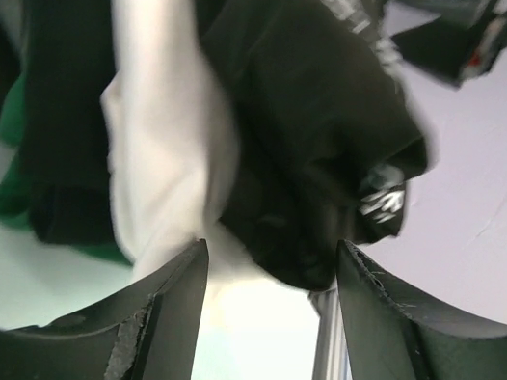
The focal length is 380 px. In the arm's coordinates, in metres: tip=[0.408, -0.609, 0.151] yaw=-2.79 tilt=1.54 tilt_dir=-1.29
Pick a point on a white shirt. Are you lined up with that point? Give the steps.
White shirt: at (157, 115)
Where the gripper would land, going straight down: (269, 243)
Offset right in the image ≈ -0.052 m
Offset up in the image ≈ 0.034 m
Image right, in the arm's axes = (cos(yaw), sin(yaw)) = (cos(-2.79), sin(-2.79)) = (-0.939, -0.344)
Image up, in the arm's axes = (-sin(yaw), cos(yaw)) = (0.344, -0.939)
Move = offset right · image right + offset up · image up = -0.052 · (-0.939, -0.344) + 0.034 · (0.344, -0.939) = (0.061, -0.014) m
Goal = tip + move = (0.408, -0.609) + (0.061, -0.014) = (0.469, -0.623) m
Distance to move = √(0.061² + (-0.014)²) = 0.063 m
Lined up (within 0.02 m)? 0.063 ≥ 0.02, so no
